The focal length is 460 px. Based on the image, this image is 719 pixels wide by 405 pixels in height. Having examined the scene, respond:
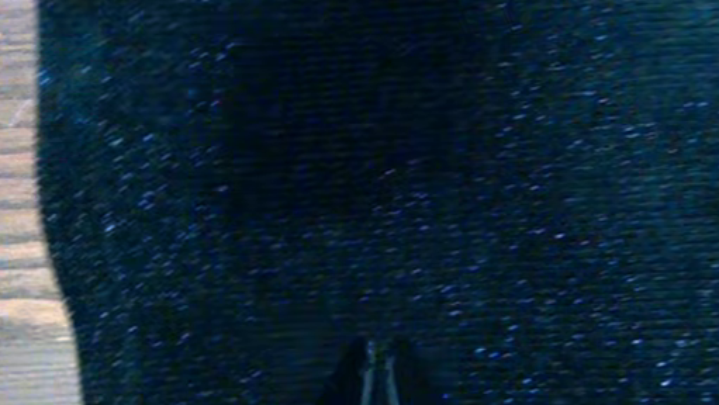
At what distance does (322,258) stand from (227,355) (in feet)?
0.164

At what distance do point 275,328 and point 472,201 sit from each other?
83mm

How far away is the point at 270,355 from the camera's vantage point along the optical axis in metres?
0.166

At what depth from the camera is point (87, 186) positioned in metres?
0.164

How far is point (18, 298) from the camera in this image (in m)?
0.171

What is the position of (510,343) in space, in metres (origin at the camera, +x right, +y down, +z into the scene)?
(0.054, 0.050, 0.161)

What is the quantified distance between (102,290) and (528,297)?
15.3 cm

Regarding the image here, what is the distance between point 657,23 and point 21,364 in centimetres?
25.8

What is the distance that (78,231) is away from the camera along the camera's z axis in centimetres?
16.6

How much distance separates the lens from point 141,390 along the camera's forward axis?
0.170m

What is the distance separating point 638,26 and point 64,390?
0.797 ft

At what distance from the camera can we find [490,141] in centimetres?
15.5

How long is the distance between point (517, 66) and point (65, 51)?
15.6 cm

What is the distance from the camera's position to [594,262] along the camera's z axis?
0.157m

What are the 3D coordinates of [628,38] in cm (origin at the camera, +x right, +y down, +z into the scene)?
(9.1, -5.5, 15.0)

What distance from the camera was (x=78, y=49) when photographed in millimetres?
160

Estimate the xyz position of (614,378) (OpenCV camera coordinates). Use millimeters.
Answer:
(91, 63, 160)

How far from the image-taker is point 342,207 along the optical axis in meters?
0.160
